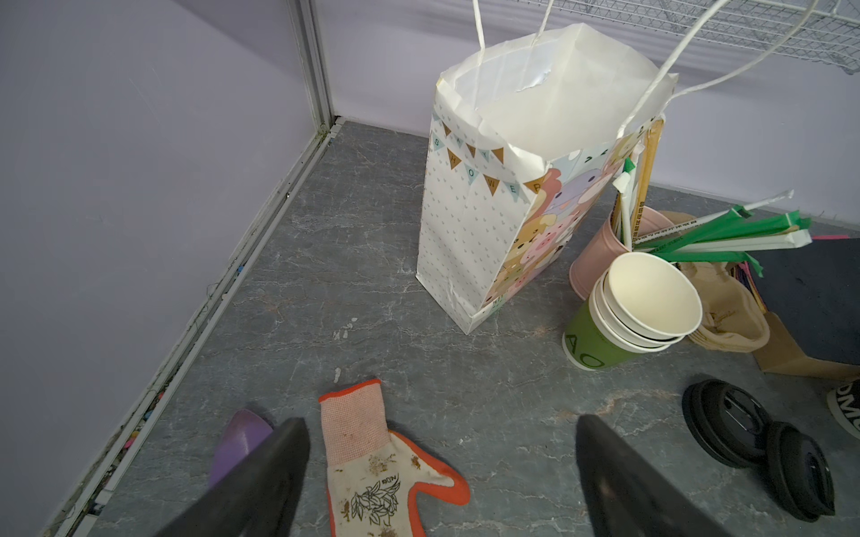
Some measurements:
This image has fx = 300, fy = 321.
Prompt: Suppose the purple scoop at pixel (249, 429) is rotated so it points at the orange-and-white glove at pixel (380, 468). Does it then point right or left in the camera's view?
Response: right

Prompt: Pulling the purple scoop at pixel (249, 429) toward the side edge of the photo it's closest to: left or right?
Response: left

